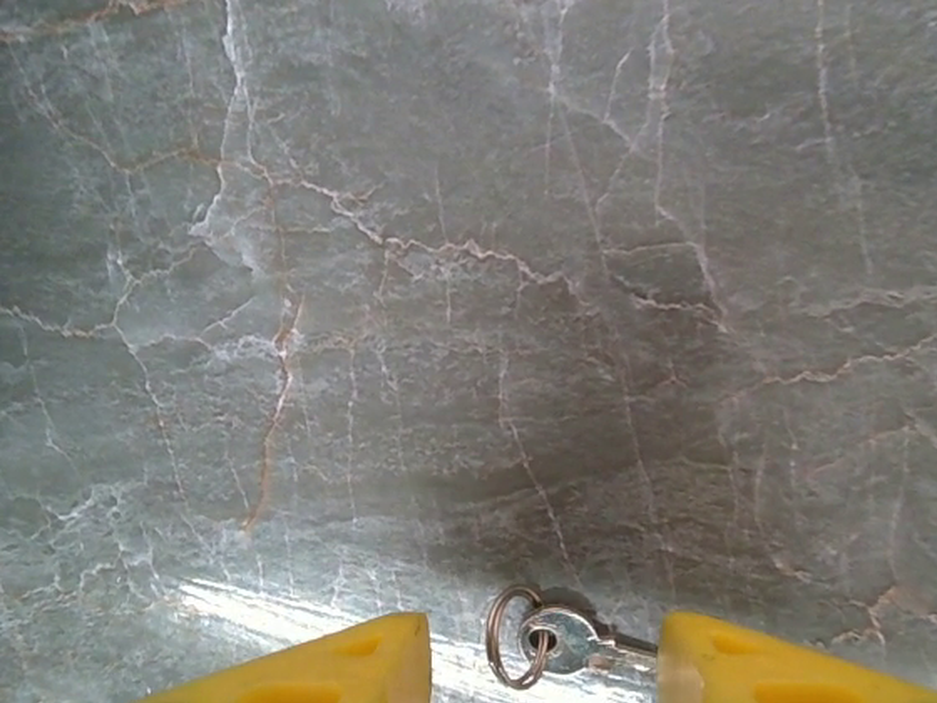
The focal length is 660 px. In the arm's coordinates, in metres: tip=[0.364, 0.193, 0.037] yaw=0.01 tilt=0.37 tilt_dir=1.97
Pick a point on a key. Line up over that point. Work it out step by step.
Key: pixel (586, 643)
Spot straight below the gripper: (561, 587)
Gap right in the picture ≈ 0.004 m
Gap up in the picture ≈ -0.010 m
Picture right, in the arm's axes = (cos(yaw), sin(yaw)) = (cos(0.01), sin(0.01)) = (1.000, 0.010)
Picture up, in the arm's axes = (-sin(yaw), cos(yaw)) = (-0.010, 1.000)
Move = gap right · picture right + gap up · picture up = 0.004 · (1.000, 0.010) + (-0.010) · (-0.010, 1.000) = (0.004, -0.010) m
New position = tip + move = (0.364, 0.193) + (0.004, -0.010) = (0.368, 0.183) m
Distance to move = √(0.004² + (-0.010)²) = 0.011 m
Lined up already (within 0.02 m)? 0.011 < 0.02, so yes
